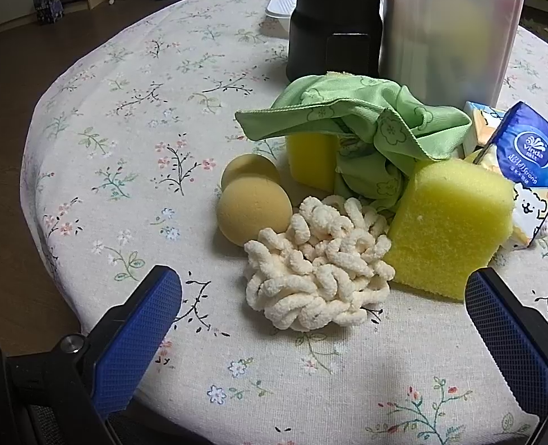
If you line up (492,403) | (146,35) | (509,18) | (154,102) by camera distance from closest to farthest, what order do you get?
(492,403), (509,18), (154,102), (146,35)

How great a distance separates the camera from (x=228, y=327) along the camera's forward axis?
0.170 metres

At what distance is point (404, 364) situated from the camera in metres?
0.148

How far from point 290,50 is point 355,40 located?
65 mm

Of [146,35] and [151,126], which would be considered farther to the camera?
[146,35]

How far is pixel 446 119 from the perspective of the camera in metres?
0.146

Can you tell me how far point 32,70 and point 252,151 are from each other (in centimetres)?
186.2

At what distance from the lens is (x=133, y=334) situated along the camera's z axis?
8.5 centimetres

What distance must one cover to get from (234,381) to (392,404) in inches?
2.89

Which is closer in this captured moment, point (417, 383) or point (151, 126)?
point (417, 383)

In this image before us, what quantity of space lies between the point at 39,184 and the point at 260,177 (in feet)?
0.637

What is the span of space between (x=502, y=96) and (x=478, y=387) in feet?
0.934

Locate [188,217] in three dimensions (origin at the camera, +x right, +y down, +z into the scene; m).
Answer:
(-0.053, -0.002, 0.212)

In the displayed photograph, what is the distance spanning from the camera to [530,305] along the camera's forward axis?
15.6cm

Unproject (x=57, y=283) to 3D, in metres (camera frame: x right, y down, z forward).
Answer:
(-0.149, 0.047, 0.201)

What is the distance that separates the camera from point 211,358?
159mm

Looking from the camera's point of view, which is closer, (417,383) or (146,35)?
(417,383)

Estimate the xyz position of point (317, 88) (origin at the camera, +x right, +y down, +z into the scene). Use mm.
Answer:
(20, -64, 156)

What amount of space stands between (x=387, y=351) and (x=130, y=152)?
22.3 cm

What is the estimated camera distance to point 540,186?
146mm

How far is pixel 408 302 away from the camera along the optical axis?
0.170 meters

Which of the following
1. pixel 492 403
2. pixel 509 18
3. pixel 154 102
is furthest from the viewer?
pixel 154 102

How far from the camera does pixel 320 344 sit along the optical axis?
0.161 m
